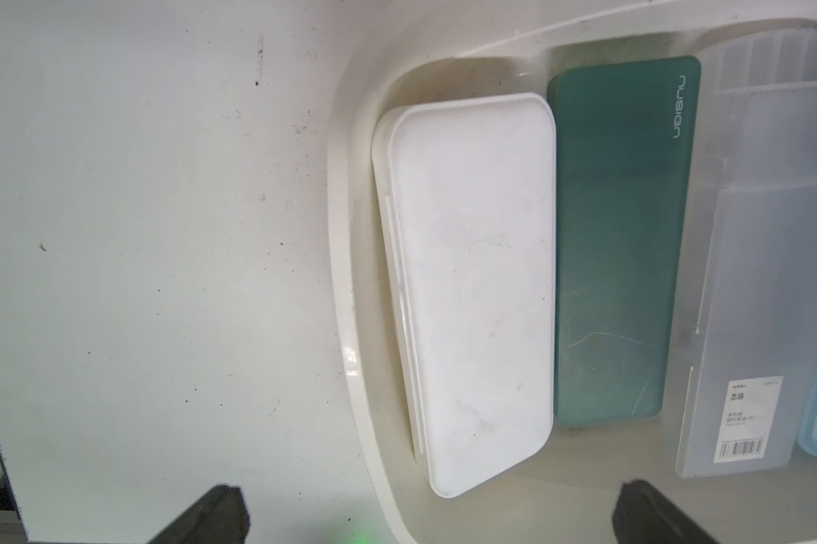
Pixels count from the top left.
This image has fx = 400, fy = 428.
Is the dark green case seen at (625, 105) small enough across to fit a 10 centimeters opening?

yes

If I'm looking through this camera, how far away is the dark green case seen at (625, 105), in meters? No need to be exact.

0.20 meters

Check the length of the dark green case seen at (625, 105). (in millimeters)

195 millimeters

